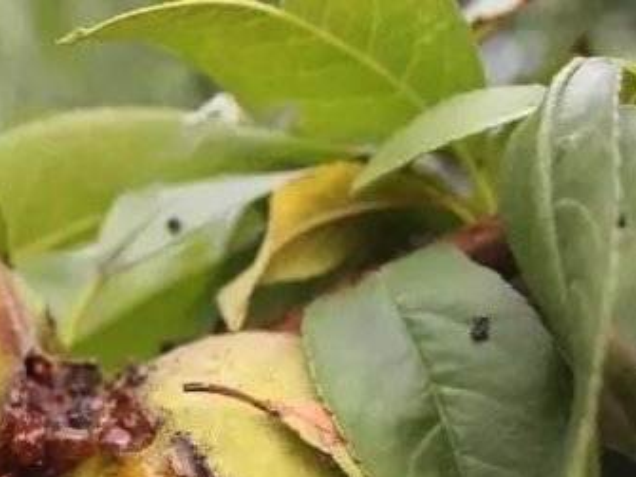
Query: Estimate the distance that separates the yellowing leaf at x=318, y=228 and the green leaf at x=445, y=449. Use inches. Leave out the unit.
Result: 2.0
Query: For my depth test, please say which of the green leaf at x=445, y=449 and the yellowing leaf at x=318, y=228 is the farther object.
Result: yellowing leaf
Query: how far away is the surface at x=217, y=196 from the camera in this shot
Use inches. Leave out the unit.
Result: 11.2
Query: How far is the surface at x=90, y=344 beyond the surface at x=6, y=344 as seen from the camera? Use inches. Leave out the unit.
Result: 1.9
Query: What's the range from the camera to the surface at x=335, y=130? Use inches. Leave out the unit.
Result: 11.3
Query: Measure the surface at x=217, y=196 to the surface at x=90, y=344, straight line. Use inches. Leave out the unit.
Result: 1.3
